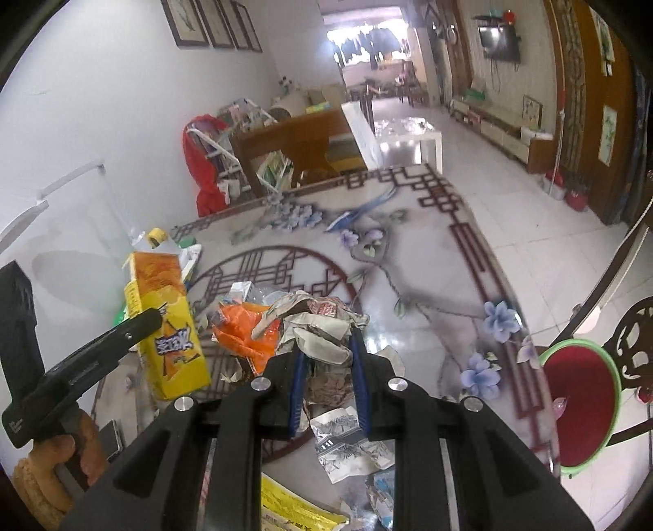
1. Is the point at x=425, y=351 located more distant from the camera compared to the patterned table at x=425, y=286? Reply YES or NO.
NO
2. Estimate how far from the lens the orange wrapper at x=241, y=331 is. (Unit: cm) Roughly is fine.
About 29 cm from the camera.
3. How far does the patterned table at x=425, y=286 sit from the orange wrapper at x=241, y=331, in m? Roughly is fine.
0.27 m
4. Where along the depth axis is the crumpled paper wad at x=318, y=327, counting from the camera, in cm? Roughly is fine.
11 cm.
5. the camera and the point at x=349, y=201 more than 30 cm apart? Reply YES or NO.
YES
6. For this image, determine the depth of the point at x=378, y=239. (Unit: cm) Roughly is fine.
Approximately 45 cm.
